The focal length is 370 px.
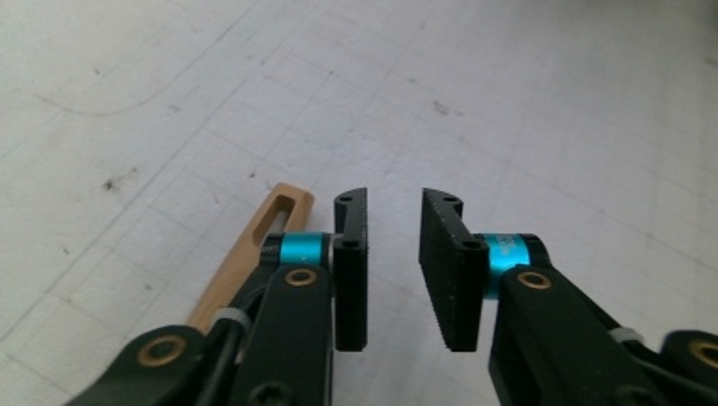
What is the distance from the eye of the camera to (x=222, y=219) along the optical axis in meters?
0.140

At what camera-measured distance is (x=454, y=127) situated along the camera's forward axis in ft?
0.586

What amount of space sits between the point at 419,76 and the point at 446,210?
11.9cm

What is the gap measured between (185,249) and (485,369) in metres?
0.117

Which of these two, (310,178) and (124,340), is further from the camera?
(310,178)

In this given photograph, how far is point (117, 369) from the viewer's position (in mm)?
51

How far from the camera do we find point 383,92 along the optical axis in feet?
0.595

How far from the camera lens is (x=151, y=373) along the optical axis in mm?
51

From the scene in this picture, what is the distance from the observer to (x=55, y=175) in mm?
138

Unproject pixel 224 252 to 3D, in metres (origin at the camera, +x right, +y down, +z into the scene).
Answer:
(-0.050, 0.018, 0.135)

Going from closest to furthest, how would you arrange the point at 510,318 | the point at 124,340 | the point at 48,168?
the point at 510,318 < the point at 124,340 < the point at 48,168

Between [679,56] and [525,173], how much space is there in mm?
161

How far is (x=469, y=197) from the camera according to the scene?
16.2 centimetres

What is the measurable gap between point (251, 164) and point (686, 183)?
0.708 feet

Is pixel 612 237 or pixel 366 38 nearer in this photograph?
pixel 612 237

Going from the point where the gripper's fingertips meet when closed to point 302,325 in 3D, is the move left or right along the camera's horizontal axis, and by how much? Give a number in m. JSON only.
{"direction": "left", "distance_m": 0.018}

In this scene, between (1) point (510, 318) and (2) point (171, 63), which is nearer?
(1) point (510, 318)

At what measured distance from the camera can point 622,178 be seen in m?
0.182

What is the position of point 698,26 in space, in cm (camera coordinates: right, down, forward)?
(23.3, -12.2, 25.2)

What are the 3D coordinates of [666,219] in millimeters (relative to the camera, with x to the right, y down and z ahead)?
(147, 8, 175)

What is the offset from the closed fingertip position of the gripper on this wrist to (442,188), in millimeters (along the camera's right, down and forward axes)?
(27, -14, 49)

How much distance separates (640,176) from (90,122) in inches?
10.06

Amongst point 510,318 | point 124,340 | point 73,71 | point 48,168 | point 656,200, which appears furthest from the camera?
point 656,200

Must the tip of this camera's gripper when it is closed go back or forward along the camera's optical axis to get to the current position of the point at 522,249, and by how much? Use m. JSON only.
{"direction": "back", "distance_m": 0.034}

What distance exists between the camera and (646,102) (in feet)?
0.688

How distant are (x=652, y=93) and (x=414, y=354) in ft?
0.690

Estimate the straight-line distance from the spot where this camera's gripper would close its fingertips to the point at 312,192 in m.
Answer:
0.049
